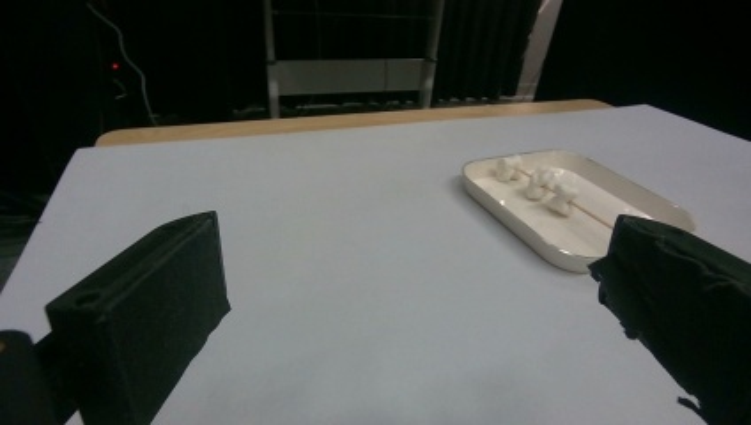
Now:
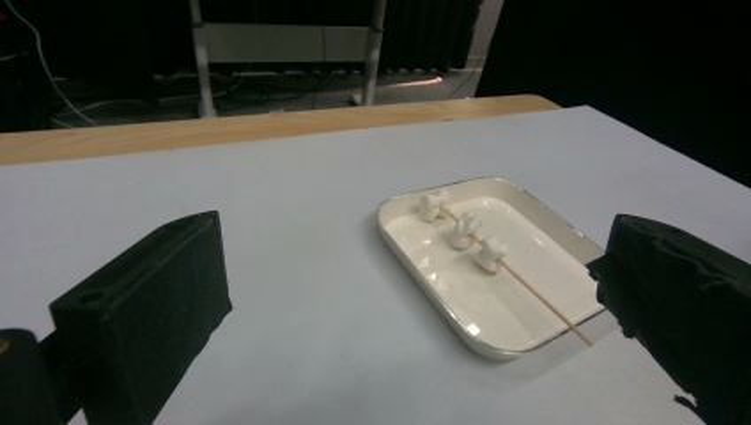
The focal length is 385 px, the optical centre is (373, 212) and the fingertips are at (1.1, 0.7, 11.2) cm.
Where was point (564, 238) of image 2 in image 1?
[631, 196]
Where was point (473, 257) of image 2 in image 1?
[547, 205]
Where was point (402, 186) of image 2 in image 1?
[479, 157]
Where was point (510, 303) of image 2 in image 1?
[584, 236]
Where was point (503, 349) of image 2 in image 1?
[584, 256]
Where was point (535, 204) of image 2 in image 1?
[600, 169]
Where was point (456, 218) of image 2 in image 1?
[529, 175]
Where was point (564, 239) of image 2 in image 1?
[631, 198]
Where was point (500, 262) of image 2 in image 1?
[572, 204]
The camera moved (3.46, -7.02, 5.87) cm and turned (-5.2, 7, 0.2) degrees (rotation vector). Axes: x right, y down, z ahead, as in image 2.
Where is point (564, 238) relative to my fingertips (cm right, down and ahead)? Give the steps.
Match in image 1: (631, 196)
Lens distortion: small
Corrected for the turn = (631, 196) rotated by (5.2, -7, -0.2) degrees = (569, 162)
Disparity in y = 162 - 238 = -76 px
Pixels from centre = 162 - 212 = -50 px
Depth = (focal length * move down - pixels from centre * move ahead) / disparity = (385 * (-7.02) - (-50) * 5.87) / (-76) = (-2702.7 - (-293.5)) / (-76) = -2409.2 / (-76) = 31.7 cm
Right of the camera = (x - centre x) * depth / focal length = (564 - 373) * 31.7 / 385 = 15.7 cm
Down from the camera = (y - centre y) * depth / focal length = (238 - 212) * 31.7 / 385 = 2.1 cm
From the fingertips = (right, down, depth) - fingertips = (15.7, 2.1, 31.7) - (1.1, 0.7, 11.2) = (14.6, 1.4, 20.5) cm
Between the fingers? no
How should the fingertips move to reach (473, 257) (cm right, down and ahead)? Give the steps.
Match in image 1: (547, 205)
Lens distortion: small
Corrected for the turn = (547, 205) rotated by (5.2, -7, -0.2) degrees = (494, 170)
Disparity in y = 170 - 257 = -87 px
Pixels from centre = 170 - 212 = -42 px
Depth = (focal length * move down - pixels from centre * move ahead) / disparity = (385 * (-7.02) - (-42) * 5.87) / (-87) = (-2702.7 - (-246.54)) / (-87) = -2456.16 / (-87) = 28.2 cm
Right of the camera = (x - centre x) * depth / focal length = (473 - 373) * 28.2 / 385 = 7.3 cm
Down from the camera = (y - centre y) * depth / focal length = (257 - 212) * 28.2 / 385 = 3.3 cm
From the fingertips = (right, down, depth) - fingertips = (7.3, 3.3, 28.2) - (1.1, 0.7, 11.2) = (6.2, 2.6, 17.0) cm
Between the fingers? no
